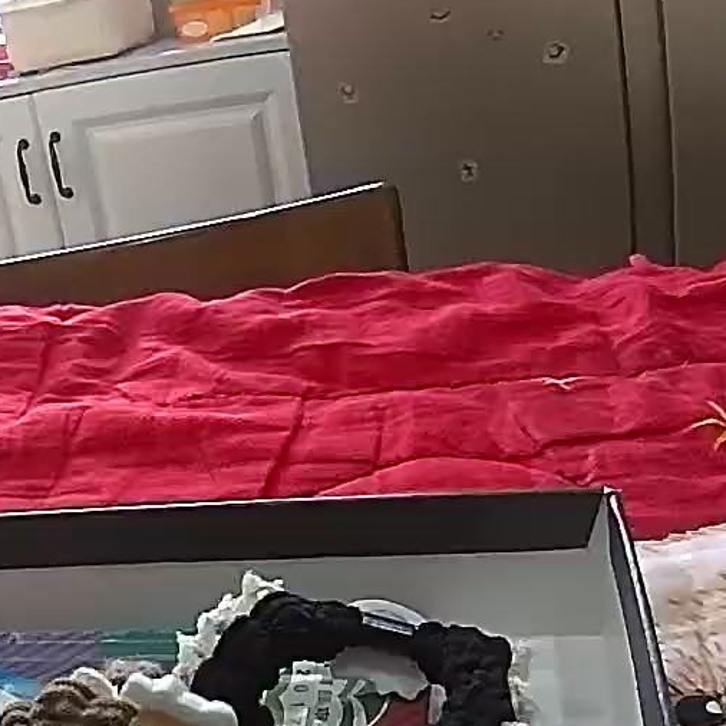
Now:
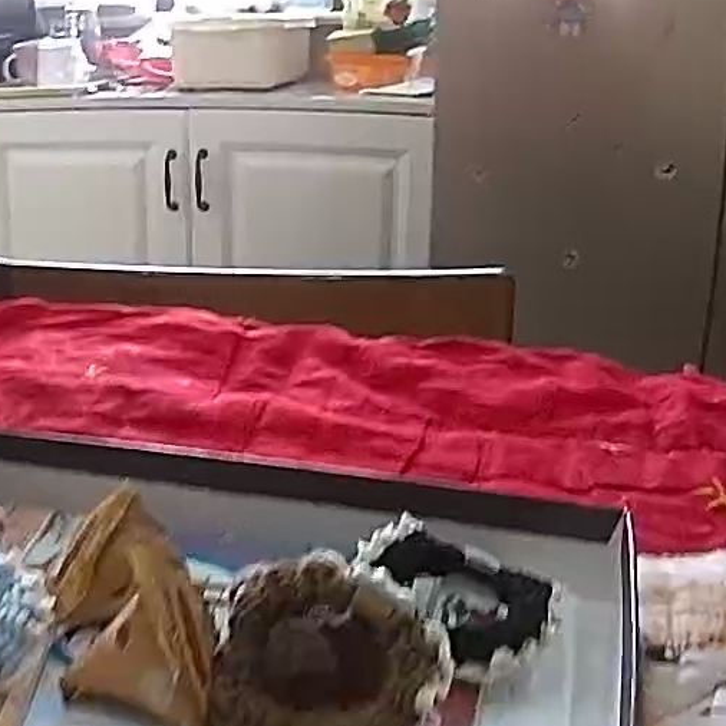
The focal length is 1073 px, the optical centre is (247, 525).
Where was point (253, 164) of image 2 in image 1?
[110, 138]
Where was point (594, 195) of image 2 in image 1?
[481, 96]
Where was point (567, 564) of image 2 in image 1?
[529, 594]
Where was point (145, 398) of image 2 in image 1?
out of view
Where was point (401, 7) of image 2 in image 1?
out of view
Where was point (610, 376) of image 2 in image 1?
[539, 287]
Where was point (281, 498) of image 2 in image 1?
[78, 563]
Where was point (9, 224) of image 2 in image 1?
out of view
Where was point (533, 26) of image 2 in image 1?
out of view
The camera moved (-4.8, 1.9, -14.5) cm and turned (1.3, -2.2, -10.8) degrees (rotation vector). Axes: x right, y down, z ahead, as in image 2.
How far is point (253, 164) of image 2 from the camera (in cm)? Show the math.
Same point in image 1: (110, 138)
Lens distortion: too large to triangulate
Estimated depth ≈ 178.4 cm
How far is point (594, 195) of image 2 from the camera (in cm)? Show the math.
Same point in image 1: (481, 96)
Lens distortion: too large to triangulate
Estimated depth ≈ 131.2 cm
